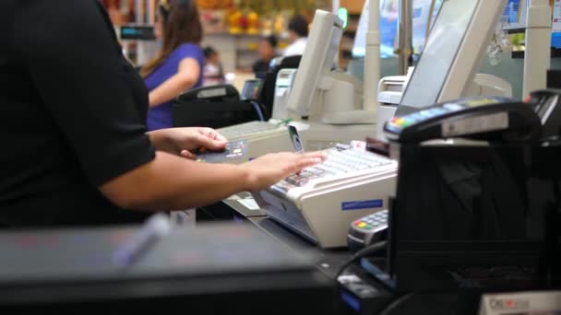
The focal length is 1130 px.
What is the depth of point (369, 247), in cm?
143.6
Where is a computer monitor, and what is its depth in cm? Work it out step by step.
Pixel: (321, 74)
Edges: (317, 120), (328, 12)
Size in the image = √((328 − 317)² + (120 − 12)²) = 109 px
Real size ≈ 22.4 cm
Distance = focal length × real size / size in the image = 1130 × 22.4 / 109 = 232.2 cm
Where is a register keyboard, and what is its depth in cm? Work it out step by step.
Pixel: (332, 194)
Edges: (273, 218), (397, 167)
Size in the image = √((397 − 273)² + (218 − 167)²) = 134 px
Real size ≈ 18.7 cm
Distance = focal length × real size / size in the image = 1130 × 18.7 / 134 = 157.7 cm
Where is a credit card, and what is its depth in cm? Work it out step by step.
Pixel: (225, 154)
Edges: (196, 159), (246, 148)
Size in the image = √((246 − 196)² + (159 − 148)²) = 51 px
Real size ≈ 8.3 cm
Distance = focal length × real size / size in the image = 1130 × 8.3 / 51 = 183.9 cm
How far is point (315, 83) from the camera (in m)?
2.342
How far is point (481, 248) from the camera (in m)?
1.407
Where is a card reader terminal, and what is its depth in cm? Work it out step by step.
Pixel: (469, 121)
Edges: (384, 126), (537, 117)
Size in the image = √((537 − 384)² + (126 − 117)²) = 153 px
Real size ≈ 18.7 cm
Distance = focal length × real size / size in the image = 1130 × 18.7 / 153 = 138.1 cm
